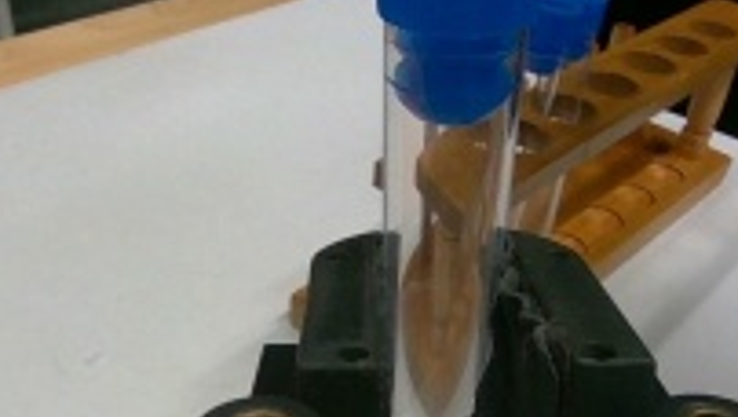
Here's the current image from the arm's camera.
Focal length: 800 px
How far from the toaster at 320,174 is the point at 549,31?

not in the image

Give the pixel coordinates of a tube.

443,276

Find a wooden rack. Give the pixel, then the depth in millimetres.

652,111, 292mm

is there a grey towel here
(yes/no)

no

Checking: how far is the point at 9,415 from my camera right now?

approx. 249mm

